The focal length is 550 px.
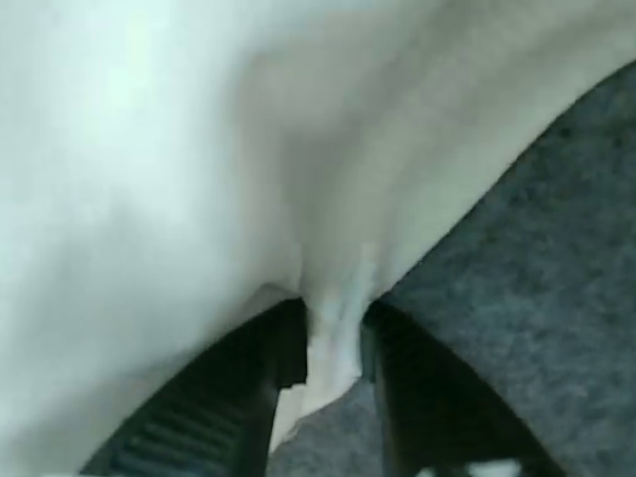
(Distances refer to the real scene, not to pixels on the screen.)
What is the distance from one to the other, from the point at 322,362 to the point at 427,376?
33 millimetres

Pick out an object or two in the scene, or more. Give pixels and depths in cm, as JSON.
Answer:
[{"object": "rumpled white cloth shirt", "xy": [198, 115], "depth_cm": 12.1}]

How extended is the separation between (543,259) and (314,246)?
5.2 cm

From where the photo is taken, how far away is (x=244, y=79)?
0.386 ft

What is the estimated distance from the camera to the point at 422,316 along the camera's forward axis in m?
0.12

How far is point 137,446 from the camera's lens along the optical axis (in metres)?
0.11

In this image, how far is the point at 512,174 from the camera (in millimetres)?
107

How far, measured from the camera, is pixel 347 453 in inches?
5.03

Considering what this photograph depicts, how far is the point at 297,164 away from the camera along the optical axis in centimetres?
12.5

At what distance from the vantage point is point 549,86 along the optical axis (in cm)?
11.0

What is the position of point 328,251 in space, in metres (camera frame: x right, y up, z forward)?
(0.003, -0.003, 0.133)

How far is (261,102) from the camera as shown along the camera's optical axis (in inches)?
4.71

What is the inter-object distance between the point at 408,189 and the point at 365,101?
0.02 m

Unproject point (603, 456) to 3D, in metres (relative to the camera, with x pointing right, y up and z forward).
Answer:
(0.064, -0.049, 0.122)

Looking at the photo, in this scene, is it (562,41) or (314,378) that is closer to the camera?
(562,41)

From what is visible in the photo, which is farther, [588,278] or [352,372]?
[352,372]

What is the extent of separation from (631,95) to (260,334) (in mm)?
93
